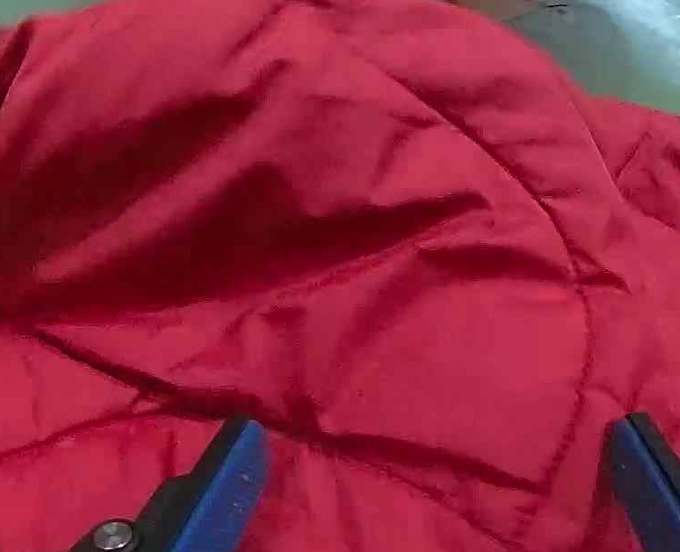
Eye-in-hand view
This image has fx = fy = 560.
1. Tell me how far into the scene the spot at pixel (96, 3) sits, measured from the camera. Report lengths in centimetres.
25.3 centimetres
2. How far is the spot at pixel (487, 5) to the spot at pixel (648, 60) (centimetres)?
13.3 centimetres
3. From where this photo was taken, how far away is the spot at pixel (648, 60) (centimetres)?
32.4 centimetres
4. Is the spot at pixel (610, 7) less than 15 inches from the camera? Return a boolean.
true
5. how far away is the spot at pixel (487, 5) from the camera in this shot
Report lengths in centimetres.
28.9 centimetres
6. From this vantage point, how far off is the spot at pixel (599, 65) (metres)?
0.327 metres
